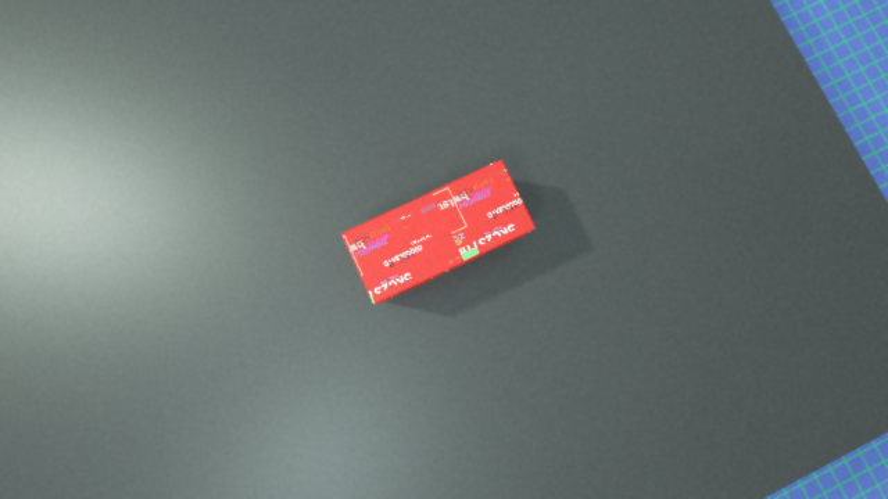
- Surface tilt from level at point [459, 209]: 0°
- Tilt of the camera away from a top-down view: 5°
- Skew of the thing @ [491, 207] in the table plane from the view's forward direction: 61°
